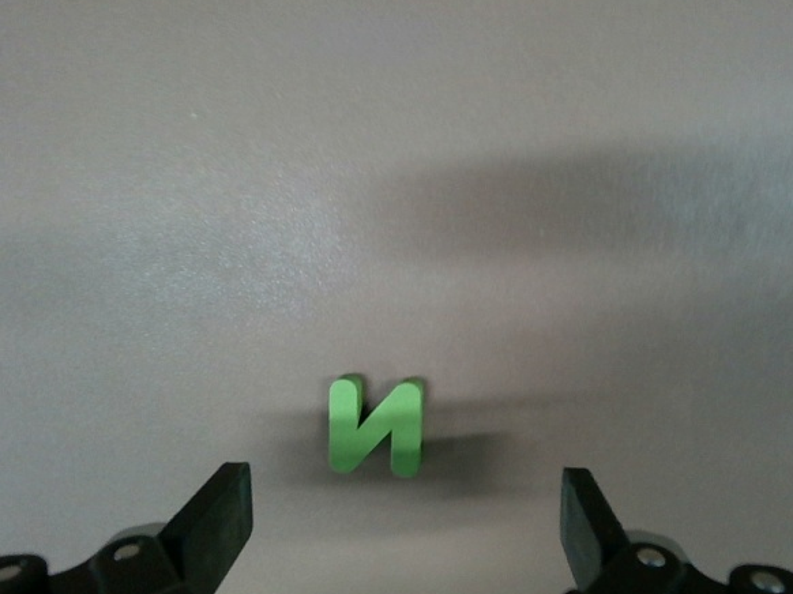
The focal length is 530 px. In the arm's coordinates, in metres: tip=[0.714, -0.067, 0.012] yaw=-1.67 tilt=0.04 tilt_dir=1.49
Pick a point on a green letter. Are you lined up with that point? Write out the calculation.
Green letter: at (398, 417)
Spot straight below the gripper: (410, 480)
Error right in the image ≈ -0.003 m
Error up in the image ≈ 0.022 m
Image right, in the arm's axes = (cos(yaw), sin(yaw)) = (cos(-1.67), sin(-1.67)) = (-0.099, -0.995)
Image up, in the arm's axes = (-sin(yaw), cos(yaw)) = (0.995, -0.099)
Move = error right × image right + error up × image up = -0.003 × (-0.099, -0.995) + 0.022 × (0.995, -0.099) = (0.022, 0.001) m
New position = tip + move = (0.714, -0.067) + (0.022, 0.001) = (0.736, -0.066) m
Distance to move = √(0.022² + 0.001²) = 0.022 m
Lined up (within 0.02 m)? 0.022 ≥ 0.02, so no
